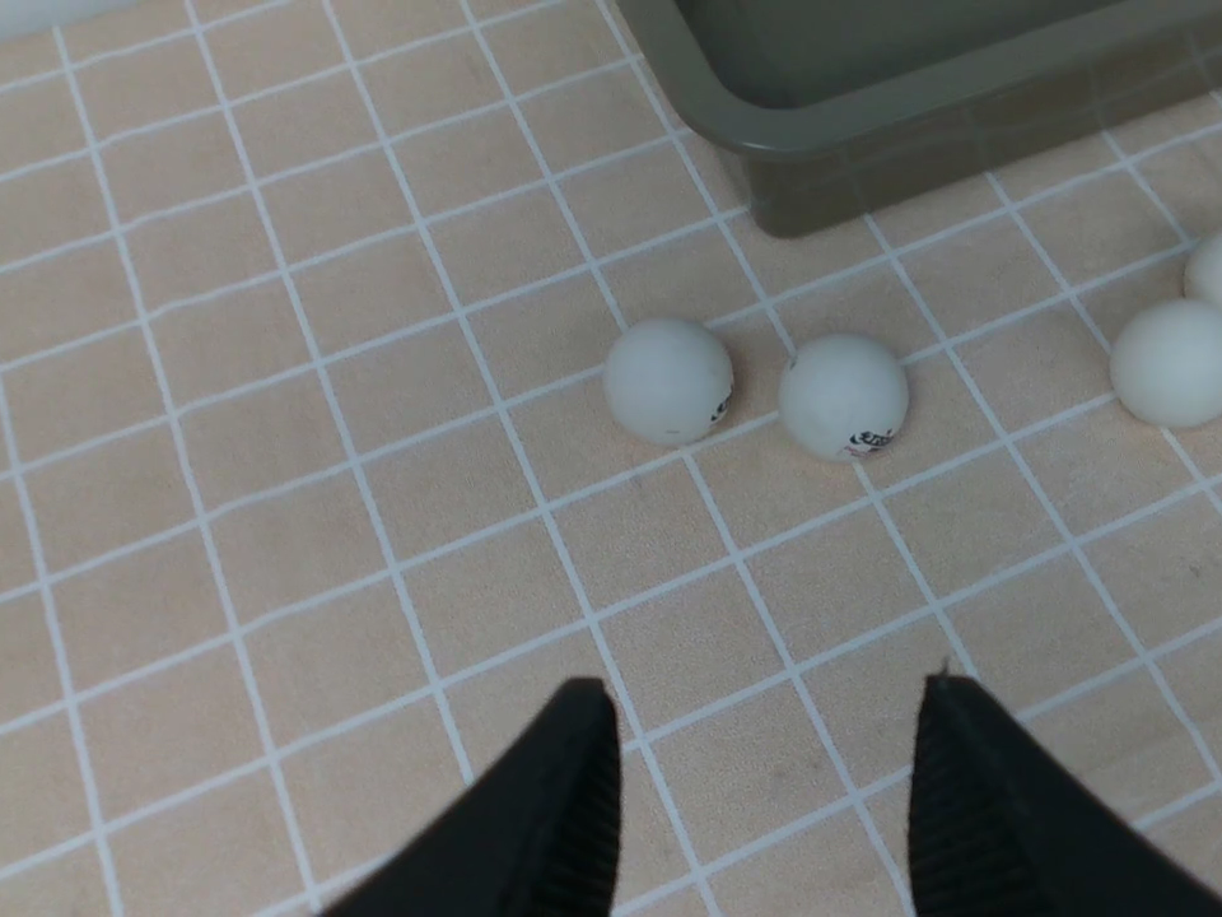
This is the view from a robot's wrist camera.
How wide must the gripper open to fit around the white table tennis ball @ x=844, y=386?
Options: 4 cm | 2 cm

4 cm

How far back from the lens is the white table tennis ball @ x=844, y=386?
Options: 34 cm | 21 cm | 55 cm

34 cm

